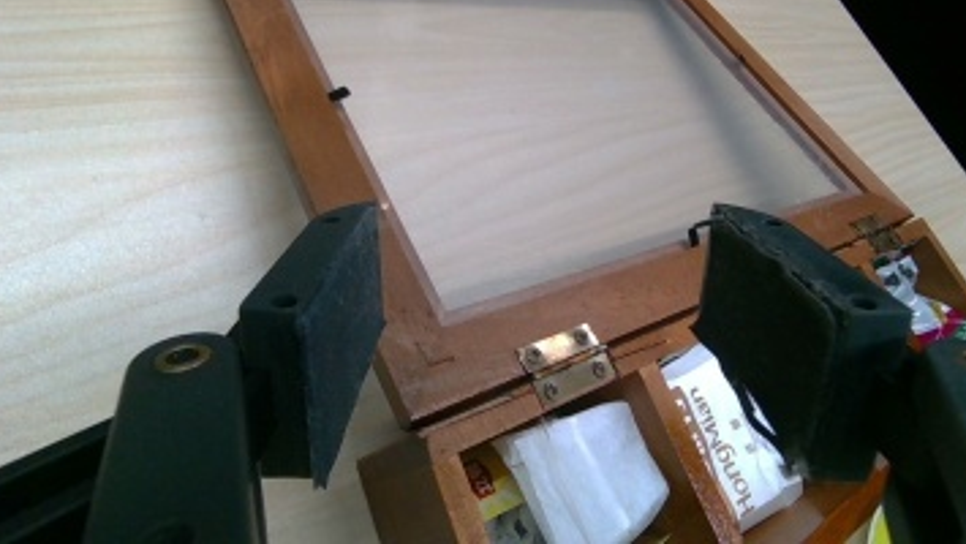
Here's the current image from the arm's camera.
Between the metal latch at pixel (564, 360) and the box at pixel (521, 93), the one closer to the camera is the metal latch.
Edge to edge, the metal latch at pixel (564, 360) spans 0.6 inches.
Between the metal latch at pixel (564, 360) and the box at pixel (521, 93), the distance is 5.7 inches.
